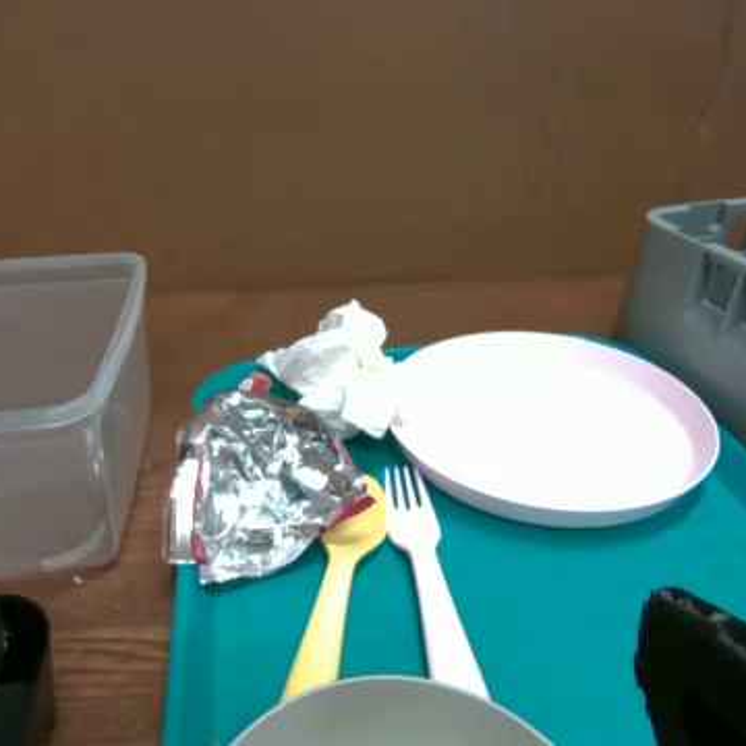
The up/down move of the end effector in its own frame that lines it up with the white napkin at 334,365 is 9 centimetres down.
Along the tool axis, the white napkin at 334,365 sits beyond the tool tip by 27 centimetres.
